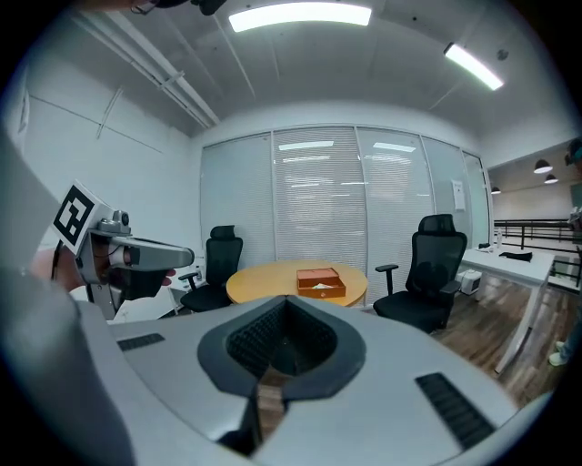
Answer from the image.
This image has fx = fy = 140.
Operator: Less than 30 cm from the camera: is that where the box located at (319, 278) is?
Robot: No
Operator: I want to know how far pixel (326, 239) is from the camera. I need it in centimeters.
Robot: 156.8 cm.
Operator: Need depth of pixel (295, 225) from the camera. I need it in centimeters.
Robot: Its depth is about 160.8 cm.
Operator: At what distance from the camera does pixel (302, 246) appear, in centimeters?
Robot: Its depth is about 160.3 cm.
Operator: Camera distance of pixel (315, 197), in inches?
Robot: Approximately 61.9 in.
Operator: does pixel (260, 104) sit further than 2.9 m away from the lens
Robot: No
